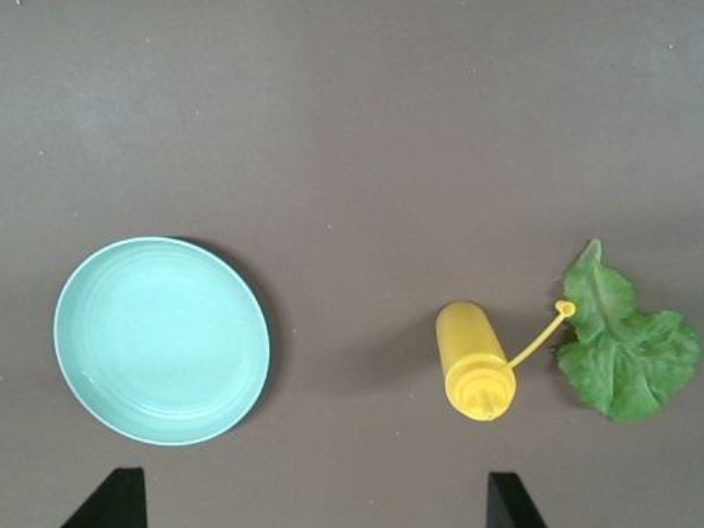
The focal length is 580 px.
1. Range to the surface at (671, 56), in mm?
468
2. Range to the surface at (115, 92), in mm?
505
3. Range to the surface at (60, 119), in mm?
514
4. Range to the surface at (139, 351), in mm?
546
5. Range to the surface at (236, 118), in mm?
503
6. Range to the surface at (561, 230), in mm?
504
